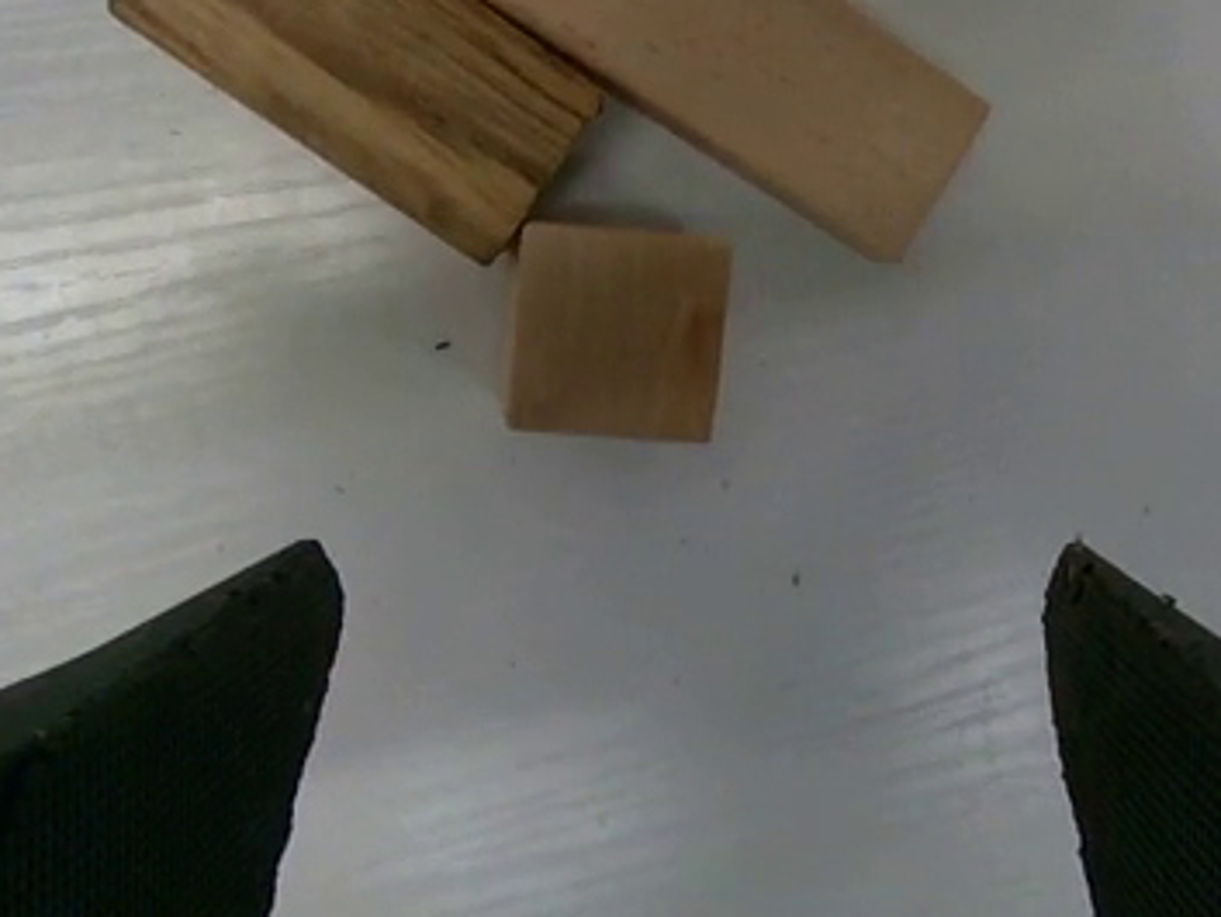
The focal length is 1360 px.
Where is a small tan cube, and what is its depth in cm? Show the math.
Location: (620, 330)
Endpoints: (610, 434), (626, 223)
Span in pixels = √((626 - 610)² + (434 - 223)²) = 212 px
Physical span ≈ 3.0 cm
Distance = focal length · physical span / span in pixels = 1360 · 3.0 / 212 = 19.2 cm
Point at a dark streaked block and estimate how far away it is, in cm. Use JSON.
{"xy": [357, 46], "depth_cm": 18.2}
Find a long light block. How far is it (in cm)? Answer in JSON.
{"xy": [696, 15], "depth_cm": 20.5}
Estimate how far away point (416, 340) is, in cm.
21.7
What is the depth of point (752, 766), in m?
0.24
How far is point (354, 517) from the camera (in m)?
0.22
